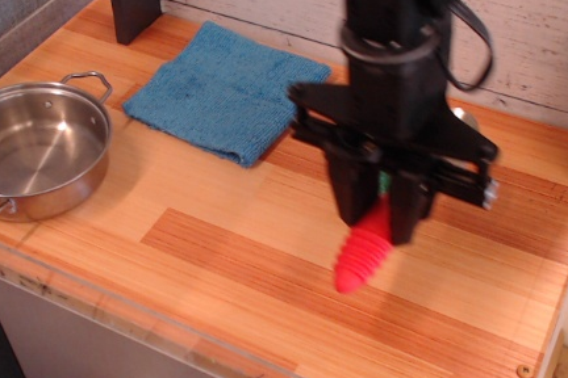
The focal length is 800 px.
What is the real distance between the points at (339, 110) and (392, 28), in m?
0.062
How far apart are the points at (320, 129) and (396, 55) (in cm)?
7.9
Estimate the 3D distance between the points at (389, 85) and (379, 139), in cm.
2.9
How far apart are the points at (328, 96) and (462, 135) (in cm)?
6.6
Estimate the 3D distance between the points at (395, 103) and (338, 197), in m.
0.072
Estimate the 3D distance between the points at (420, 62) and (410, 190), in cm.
5.9
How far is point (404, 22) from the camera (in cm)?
30.5
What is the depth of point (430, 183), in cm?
35.6
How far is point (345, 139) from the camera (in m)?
0.368
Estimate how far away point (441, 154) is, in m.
0.354
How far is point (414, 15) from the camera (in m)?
0.308
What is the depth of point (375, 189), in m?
0.405
